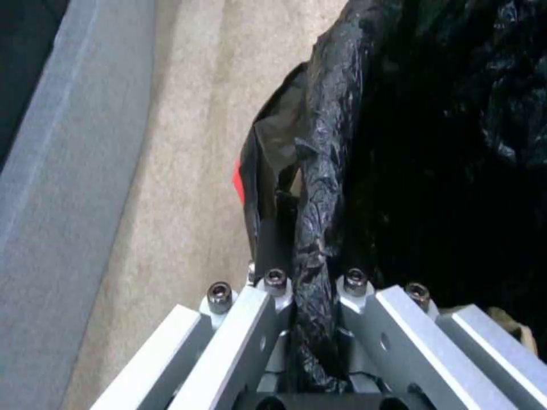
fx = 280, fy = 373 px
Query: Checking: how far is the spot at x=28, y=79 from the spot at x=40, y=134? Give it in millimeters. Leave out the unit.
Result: 53
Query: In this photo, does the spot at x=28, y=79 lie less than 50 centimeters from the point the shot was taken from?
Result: yes
